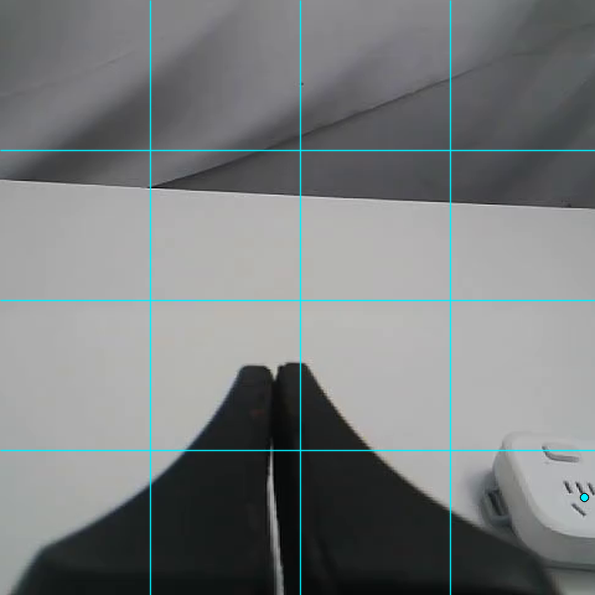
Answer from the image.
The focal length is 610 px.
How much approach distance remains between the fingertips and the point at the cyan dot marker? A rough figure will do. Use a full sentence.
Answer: Ignoring sideways offset, the point at the cyan dot marker is ahead of the fingertips along the gripper's pointing direction by 15 centimetres.
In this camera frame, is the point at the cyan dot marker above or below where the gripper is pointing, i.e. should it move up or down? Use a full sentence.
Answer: For pointing at the point at the cyan dot marker, the required shift in the wrist image is down.
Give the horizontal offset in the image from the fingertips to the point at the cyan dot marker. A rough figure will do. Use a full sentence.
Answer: To line the gripper up with the point at the cyan dot marker, it needs to move 15 centimetres to the right.
